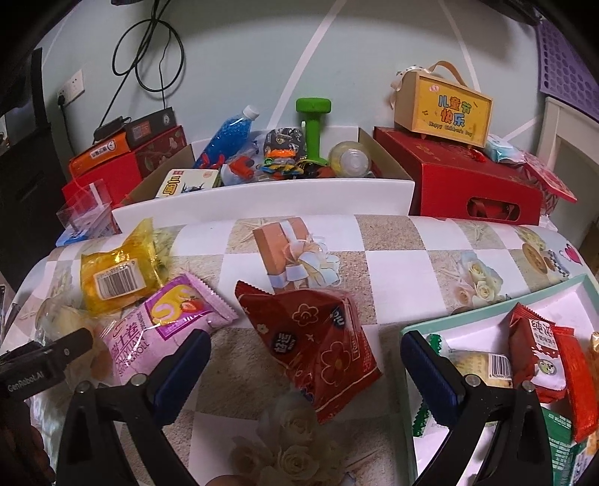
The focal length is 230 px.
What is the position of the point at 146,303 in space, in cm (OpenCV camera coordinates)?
(-10.7, 2.7, 13.0)

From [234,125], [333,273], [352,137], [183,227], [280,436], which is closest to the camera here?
[280,436]

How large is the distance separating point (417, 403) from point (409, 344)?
0.049 m

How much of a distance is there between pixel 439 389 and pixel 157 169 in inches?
19.33

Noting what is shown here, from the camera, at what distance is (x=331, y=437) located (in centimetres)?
10.3

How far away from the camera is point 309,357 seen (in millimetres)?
97

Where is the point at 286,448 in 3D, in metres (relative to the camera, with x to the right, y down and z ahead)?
(-0.009, 0.105, 0.099)

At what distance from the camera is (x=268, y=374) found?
134mm

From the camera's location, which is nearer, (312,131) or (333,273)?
(333,273)

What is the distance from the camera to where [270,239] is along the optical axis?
8.05 inches

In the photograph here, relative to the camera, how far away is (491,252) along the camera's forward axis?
0.612 ft

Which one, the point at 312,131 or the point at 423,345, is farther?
the point at 312,131

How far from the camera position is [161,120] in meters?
0.368

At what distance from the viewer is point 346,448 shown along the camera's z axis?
98 mm

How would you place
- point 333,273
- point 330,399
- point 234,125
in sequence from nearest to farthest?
point 330,399 < point 333,273 < point 234,125

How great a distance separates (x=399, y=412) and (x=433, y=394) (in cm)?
5.9

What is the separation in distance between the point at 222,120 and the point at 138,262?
444 millimetres

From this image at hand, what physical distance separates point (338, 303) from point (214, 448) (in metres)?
0.116

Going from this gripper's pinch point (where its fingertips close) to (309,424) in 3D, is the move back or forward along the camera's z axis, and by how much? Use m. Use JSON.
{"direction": "back", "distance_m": 0.019}

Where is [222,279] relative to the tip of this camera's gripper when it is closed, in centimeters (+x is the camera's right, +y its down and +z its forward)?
(-6.6, -2.4, 5.1)

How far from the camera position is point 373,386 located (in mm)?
124

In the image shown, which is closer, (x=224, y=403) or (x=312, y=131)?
(x=224, y=403)

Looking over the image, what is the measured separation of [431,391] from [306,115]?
480 millimetres

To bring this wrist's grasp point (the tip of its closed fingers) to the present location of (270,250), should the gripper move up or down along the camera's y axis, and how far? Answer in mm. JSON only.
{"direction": "up", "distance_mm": 48}

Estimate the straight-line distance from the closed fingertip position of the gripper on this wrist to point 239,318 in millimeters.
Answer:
57

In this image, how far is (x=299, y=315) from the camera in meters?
0.107

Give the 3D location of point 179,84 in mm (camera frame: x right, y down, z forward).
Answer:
(-288, -420, 355)
